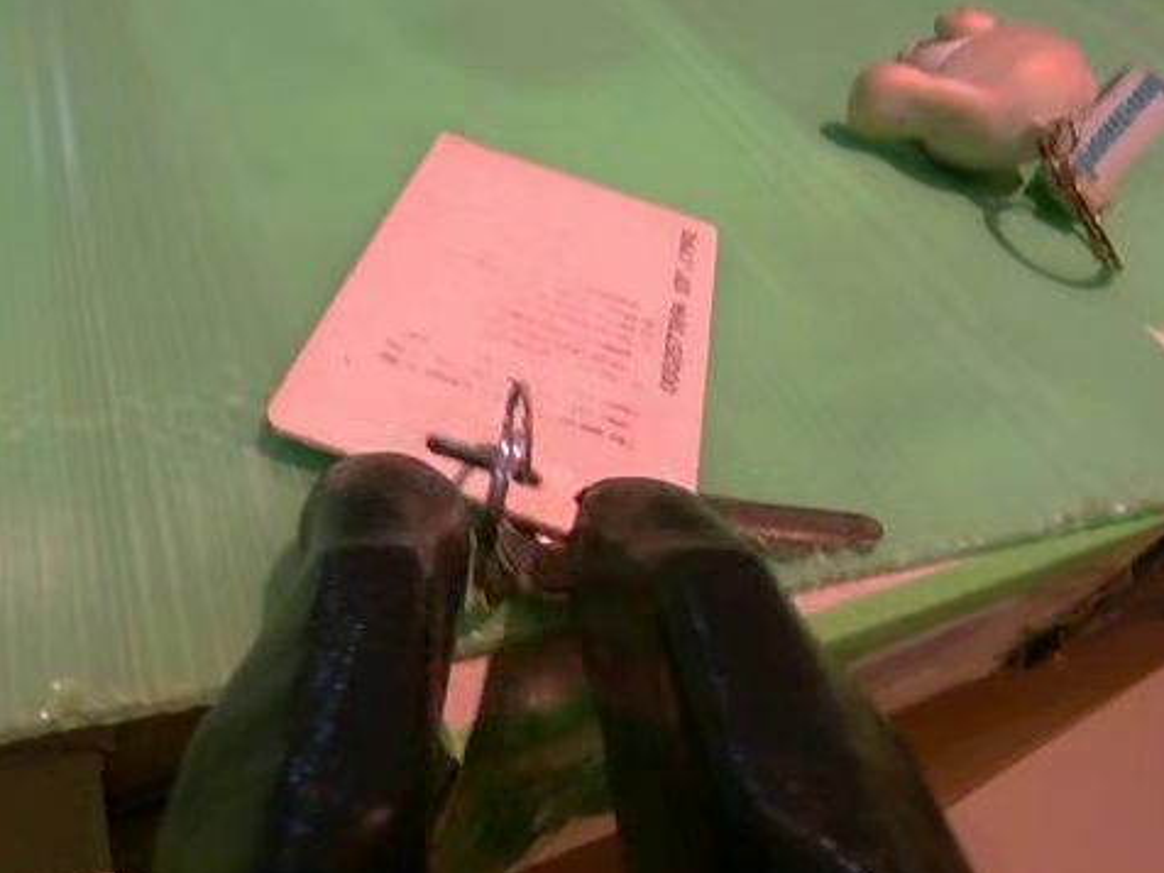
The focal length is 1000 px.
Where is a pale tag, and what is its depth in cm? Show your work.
Location: (509, 270)
Opposite edges: (347, 277), (702, 403)
Span in pixels = sqrt((702 - 347)^2 + (403 - 277)^2) = 377 px
Actual span: about 5.4 cm
Depth = focal length * actual span / span in pixels = 1000 * 5.4 / 377 = 14.3 cm
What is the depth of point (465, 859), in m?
0.124
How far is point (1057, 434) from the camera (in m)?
0.162
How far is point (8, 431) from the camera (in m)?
0.121
